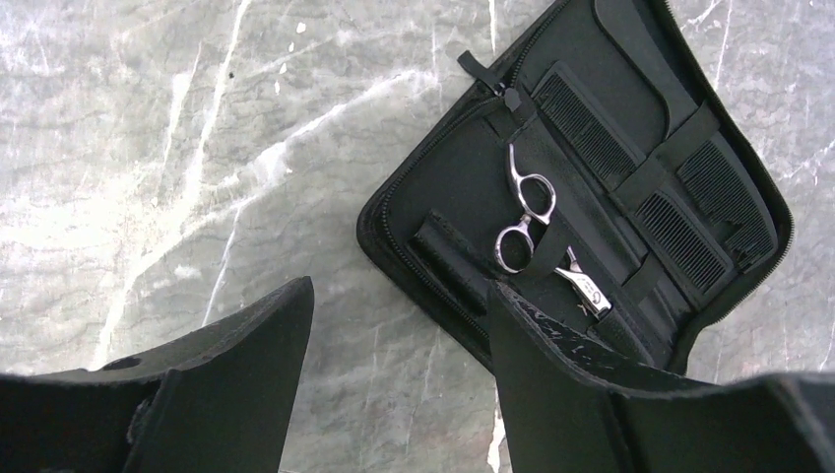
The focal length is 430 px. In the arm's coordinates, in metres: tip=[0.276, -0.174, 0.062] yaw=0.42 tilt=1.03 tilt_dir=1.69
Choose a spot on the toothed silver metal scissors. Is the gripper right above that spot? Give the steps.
Toothed silver metal scissors: at (596, 303)
Where the gripper would land: (355, 284)
Error right in the picture ~ 0.134 m
Error up in the picture ~ -0.011 m
Picture right, in the arm's axes = (cos(yaw), sin(yaw)) = (cos(0.42), sin(0.42)) = (0.913, 0.408)
Picture up, in the arm's axes = (-sin(yaw), cos(yaw)) = (-0.408, 0.913)
Move = error right * picture right + error up * picture up = 0.134 * (0.913, 0.408) + (-0.011) * (-0.408, 0.913) = (0.127, 0.045) m
New position = tip + move = (0.276, -0.174) + (0.127, 0.045) = (0.403, -0.129) m
Length of the move = sqrt(0.127**2 + 0.045**2) = 0.135 m
Lined up (within 0.02 m)? 0.135 >= 0.02, so no
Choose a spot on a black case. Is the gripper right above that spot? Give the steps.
Black case: at (596, 94)
Where the gripper would land: (355, 284)
Error right in the picture ~ 0.126 m
Error up in the picture ~ 0.104 m
Picture right, in the arm's axes = (cos(yaw), sin(yaw)) = (cos(0.42), sin(0.42)) = (0.913, 0.408)
Picture up, in the arm's axes = (-sin(yaw), cos(yaw)) = (-0.408, 0.913)
Move = error right * picture right + error up * picture up = 0.126 * (0.913, 0.408) + 0.104 * (-0.408, 0.913) = (0.073, 0.146) m
New position = tip + move = (0.276, -0.174) + (0.073, 0.146) = (0.349, -0.028) m
Length of the move = sqrt(0.073**2 + 0.146**2) = 0.163 m
Lined up (within 0.02 m)? 0.163 >= 0.02, so no
